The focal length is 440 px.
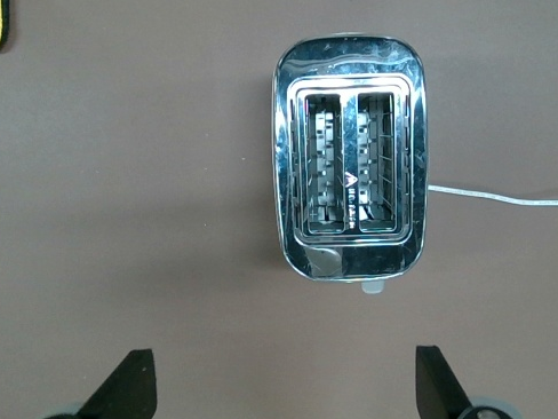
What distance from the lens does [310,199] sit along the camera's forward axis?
1.544 ft

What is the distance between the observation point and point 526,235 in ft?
1.995

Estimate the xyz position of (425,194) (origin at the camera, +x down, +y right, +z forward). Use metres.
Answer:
(-0.016, 0.151, 0.444)

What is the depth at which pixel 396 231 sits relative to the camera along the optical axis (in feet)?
1.483

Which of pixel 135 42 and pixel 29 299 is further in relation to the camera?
pixel 29 299

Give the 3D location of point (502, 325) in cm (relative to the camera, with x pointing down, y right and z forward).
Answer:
(17.3, 33.2, 63.5)

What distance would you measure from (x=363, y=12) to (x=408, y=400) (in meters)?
0.572

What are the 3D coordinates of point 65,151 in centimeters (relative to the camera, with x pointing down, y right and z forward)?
(-8.3, -30.4, 65.4)

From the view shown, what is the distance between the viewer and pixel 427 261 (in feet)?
2.065

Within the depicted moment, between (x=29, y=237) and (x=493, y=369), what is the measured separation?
0.720 m

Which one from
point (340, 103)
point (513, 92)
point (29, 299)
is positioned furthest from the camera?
point (29, 299)

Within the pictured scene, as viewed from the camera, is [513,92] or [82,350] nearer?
[513,92]

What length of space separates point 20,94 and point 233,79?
305mm

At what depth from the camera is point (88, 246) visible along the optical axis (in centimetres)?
67.6

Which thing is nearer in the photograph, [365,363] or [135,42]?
[135,42]

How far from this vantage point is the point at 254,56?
60.4cm

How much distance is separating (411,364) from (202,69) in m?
0.527

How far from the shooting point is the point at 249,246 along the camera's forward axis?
65.2 cm

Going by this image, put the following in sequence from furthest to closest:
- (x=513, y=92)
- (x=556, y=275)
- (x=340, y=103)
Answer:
(x=556, y=275) → (x=513, y=92) → (x=340, y=103)

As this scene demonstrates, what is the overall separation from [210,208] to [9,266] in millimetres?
318

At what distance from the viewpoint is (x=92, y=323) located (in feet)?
2.290

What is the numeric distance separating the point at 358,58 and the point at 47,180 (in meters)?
0.489

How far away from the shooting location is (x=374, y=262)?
45.5 cm
